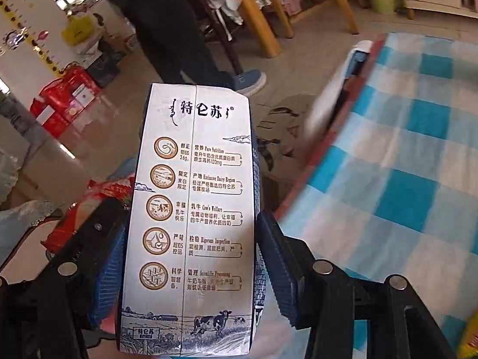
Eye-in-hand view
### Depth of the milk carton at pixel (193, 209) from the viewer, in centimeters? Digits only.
10.9

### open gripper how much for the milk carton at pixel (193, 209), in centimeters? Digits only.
5.2

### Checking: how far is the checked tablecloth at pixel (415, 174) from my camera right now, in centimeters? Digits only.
20.6

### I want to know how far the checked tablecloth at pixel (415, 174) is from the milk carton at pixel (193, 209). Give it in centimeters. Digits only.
24.3

